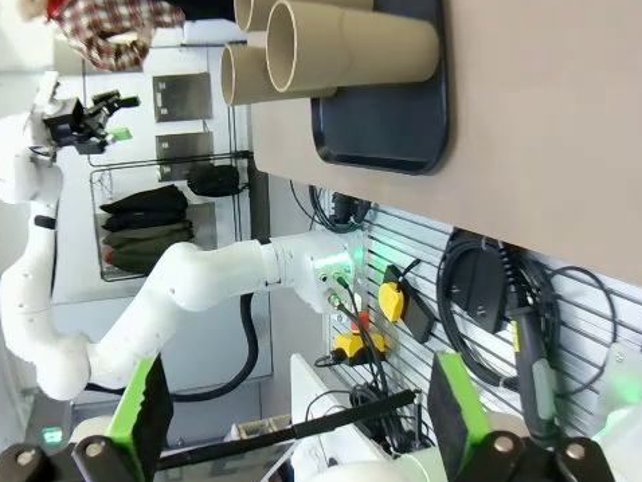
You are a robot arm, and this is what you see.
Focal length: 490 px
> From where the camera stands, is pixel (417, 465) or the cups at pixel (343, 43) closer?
the cups at pixel (343, 43)
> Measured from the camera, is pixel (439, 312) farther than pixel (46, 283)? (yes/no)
no
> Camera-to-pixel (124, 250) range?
approximately 3757 mm
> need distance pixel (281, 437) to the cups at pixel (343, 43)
approximately 504 mm
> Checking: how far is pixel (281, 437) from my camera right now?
approximately 630 mm
